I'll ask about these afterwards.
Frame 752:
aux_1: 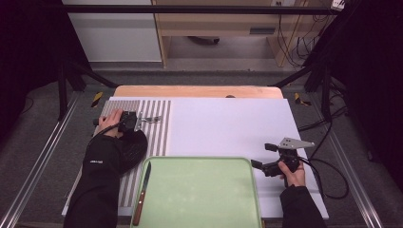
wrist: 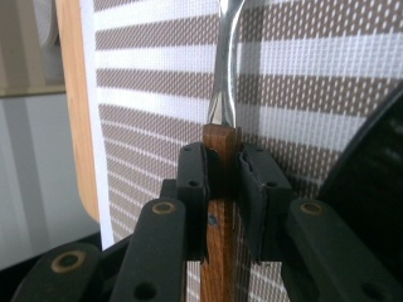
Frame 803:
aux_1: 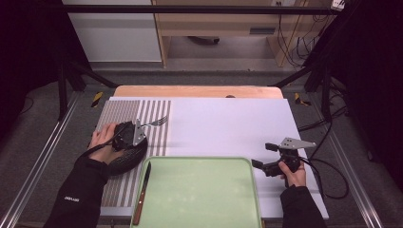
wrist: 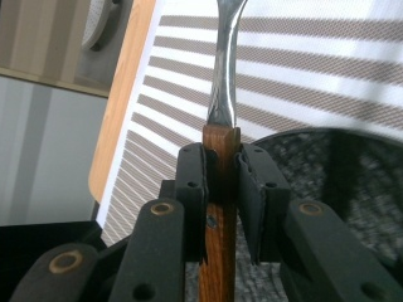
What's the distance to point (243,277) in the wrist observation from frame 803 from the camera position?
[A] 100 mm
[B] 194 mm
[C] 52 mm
B
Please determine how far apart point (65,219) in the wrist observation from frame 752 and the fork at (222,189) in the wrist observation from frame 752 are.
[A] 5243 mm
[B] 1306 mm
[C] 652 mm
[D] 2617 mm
B
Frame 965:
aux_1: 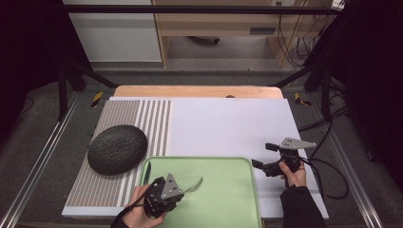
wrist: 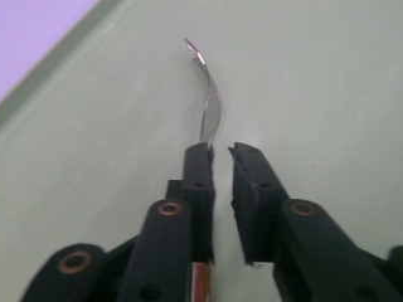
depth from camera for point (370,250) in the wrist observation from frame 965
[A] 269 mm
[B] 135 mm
B
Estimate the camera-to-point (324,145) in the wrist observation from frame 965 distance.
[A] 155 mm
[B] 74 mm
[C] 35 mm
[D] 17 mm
A
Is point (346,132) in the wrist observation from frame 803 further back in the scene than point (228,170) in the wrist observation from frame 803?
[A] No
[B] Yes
B
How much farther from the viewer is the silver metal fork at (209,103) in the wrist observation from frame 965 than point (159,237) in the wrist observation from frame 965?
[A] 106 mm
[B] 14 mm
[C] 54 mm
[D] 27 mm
A
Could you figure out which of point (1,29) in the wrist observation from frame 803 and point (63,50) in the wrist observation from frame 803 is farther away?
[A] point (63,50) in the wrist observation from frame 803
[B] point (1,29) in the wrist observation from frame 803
A
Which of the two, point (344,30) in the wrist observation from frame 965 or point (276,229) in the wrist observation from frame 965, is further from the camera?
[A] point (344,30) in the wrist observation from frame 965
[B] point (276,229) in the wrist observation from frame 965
A
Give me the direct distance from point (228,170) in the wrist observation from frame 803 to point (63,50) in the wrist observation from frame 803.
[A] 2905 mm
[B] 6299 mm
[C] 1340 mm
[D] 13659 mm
C
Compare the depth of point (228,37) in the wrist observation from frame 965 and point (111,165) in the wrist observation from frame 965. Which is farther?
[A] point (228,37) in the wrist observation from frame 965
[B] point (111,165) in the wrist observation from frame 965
A
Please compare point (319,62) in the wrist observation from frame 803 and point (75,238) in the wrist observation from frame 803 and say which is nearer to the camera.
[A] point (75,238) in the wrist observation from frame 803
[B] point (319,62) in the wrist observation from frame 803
B
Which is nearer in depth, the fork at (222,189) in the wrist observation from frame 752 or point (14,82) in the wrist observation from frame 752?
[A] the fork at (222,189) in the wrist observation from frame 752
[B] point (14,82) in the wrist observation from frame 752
A
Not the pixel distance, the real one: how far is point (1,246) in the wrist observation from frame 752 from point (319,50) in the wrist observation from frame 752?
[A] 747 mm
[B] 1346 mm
B
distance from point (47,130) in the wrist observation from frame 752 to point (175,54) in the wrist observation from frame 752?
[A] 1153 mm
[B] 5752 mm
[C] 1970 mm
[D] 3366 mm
A
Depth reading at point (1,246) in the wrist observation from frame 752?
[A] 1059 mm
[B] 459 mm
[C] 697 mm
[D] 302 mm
A
